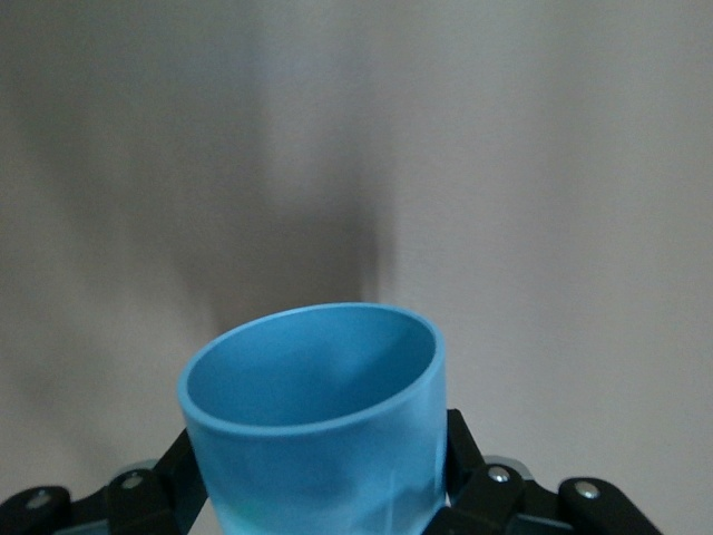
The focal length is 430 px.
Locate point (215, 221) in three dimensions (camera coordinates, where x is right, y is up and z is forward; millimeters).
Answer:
(-65, 22, 195)

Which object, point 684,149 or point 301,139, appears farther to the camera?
point 684,149

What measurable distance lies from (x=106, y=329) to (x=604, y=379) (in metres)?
0.258

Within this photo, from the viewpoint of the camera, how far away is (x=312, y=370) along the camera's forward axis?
160mm

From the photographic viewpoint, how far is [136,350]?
0.199 metres

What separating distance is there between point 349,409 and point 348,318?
0.036 m

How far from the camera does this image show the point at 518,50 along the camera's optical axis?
20.2 centimetres

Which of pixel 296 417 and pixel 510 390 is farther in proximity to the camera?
pixel 510 390

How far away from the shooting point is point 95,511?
104 millimetres

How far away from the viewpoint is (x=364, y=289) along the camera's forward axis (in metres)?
0.210

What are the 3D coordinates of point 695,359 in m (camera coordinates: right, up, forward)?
(0.193, -0.052, 0.245)

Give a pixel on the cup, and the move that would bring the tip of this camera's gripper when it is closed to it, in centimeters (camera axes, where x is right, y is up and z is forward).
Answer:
(316, 429), offset (0.1, 2.4, -6.9)

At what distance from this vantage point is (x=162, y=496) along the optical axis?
0.104 metres

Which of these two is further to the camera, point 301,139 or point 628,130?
point 628,130

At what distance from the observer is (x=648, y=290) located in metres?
0.233

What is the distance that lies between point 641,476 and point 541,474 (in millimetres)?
65

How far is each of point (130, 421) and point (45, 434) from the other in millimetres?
38

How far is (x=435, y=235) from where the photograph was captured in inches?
8.34
